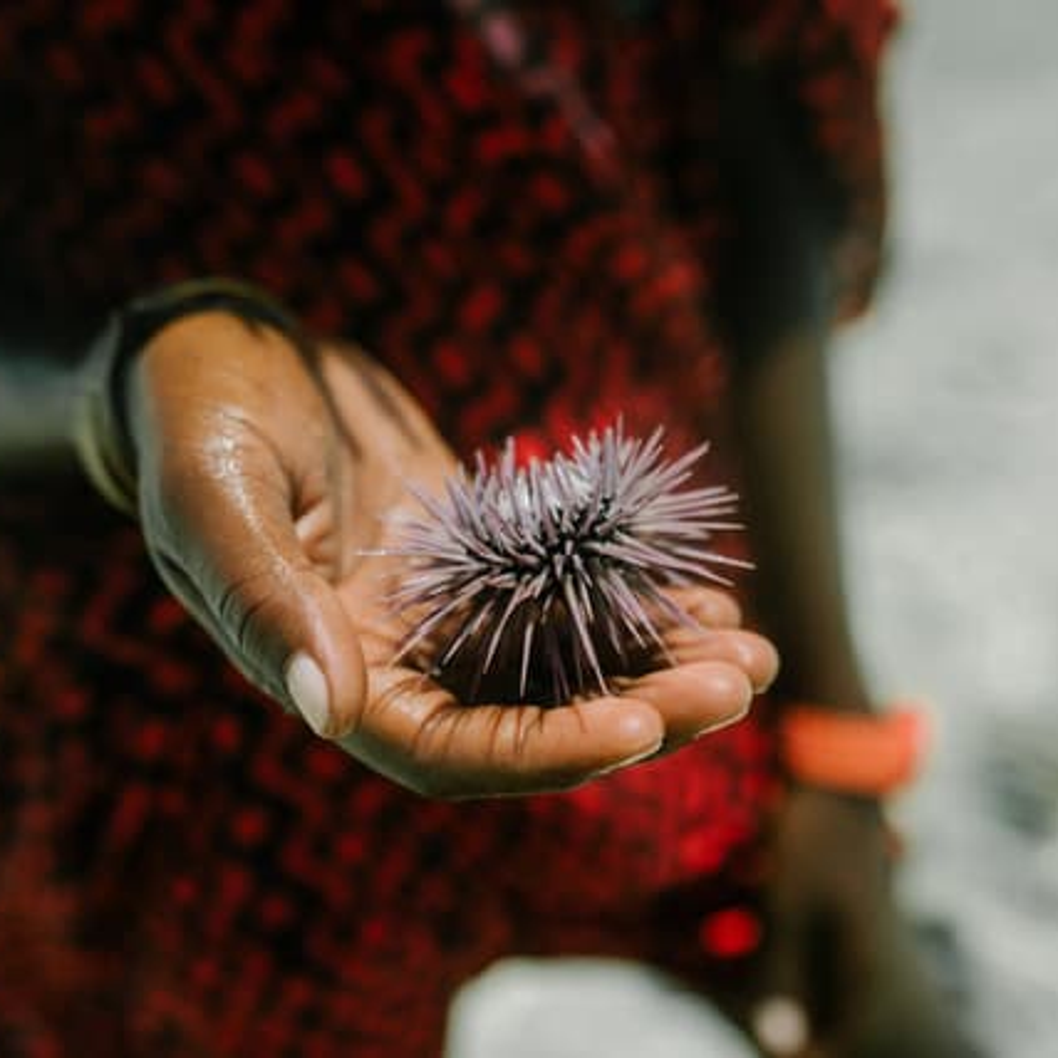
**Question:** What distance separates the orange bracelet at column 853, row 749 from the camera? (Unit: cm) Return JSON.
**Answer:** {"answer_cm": 64.8}

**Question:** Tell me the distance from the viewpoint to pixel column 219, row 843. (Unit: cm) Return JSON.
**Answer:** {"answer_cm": 53.4}

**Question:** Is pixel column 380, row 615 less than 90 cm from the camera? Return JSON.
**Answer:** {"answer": true}

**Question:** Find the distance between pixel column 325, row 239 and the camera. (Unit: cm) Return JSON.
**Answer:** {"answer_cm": 49.2}

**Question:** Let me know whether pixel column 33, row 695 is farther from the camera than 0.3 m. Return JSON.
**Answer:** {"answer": true}

